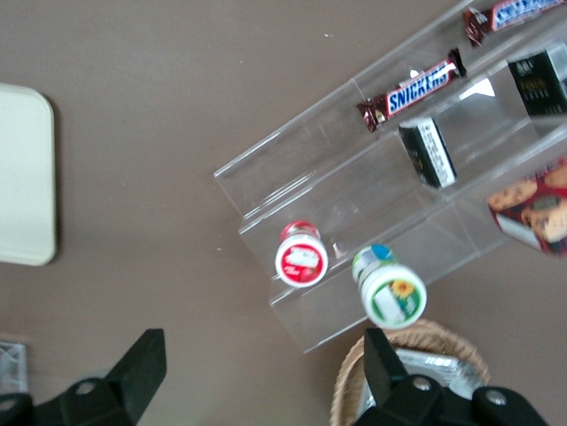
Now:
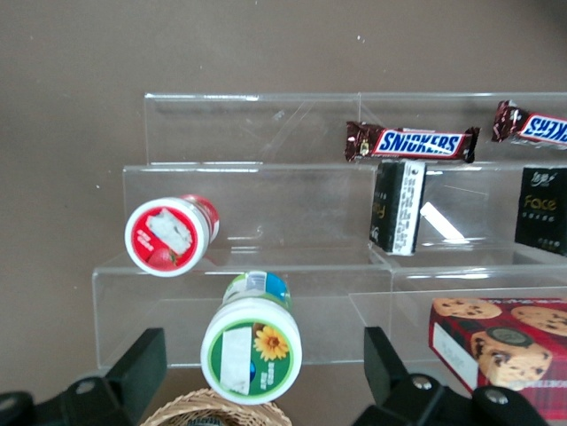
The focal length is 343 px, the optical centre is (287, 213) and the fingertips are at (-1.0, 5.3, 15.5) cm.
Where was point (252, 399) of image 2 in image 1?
[408, 322]
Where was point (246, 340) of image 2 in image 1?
[387, 294]
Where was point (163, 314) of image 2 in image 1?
[323, 304]
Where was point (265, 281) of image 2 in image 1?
[373, 253]
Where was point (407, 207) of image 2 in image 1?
[435, 153]
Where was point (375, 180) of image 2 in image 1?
[402, 141]
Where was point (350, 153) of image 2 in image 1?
[372, 126]
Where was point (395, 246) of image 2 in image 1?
[441, 182]
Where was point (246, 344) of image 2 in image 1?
[389, 296]
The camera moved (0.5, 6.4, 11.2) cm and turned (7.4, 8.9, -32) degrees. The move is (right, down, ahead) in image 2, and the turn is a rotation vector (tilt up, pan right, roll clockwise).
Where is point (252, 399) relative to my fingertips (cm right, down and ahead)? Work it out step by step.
In image 1: (408, 322)
Lens distortion: small, but the shift is too small to rely on once the turn is undone
Depth by eye ≈ 18.2 cm
Right of the camera = (x - centre x) * depth / focal length = (252 - 287) * 18.2 / 343 = -1.9 cm
Down from the camera = (y - centre y) * depth / focal length = (399 - 213) * 18.2 / 343 = 9.9 cm
From the fingertips = (right, down, depth) - fingertips = (-1.9, 9.9, 18.2) - (-1.0, 5.3, 15.5) = (-0.9, 4.6, 2.7) cm
If I closed now, would that point be between the fingertips? no
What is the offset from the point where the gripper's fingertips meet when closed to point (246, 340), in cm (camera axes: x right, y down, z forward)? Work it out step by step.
In image 1: (387, 294)
Lens distortion: small
With the camera's turn undone = (387, 294) rotated by (-7.4, -8.9, 32) degrees = (266, 366)
Disparity in y = 366 - 340 = 26 px
Pixels from centre = 366 - 213 = 153 px
Depth = (focal length * move down - pixels from centre * move ahead) / disparity = (343 * 6.4 - 153 * 11.2) / 26 = (2195.2 - 1713.6) / 26 = 481.6 / 26 = 18.5 cm
Right of the camera = (x - centre x) * depth / focal length = (246 - 287) * 18.5 / 343 = -2.2 cm
Down from the camera = (y - centre y) * depth / focal length = (340 - 213) * 18.5 / 343 = 6.8 cm
From the fingertips = (right, down, depth) - fingertips = (-2.2, 6.8, 18.5) - (-1.0, 5.3, 15.5) = (-1.2, 1.5, 3.0) cm
If I closed now, would that point be between the fingertips? no
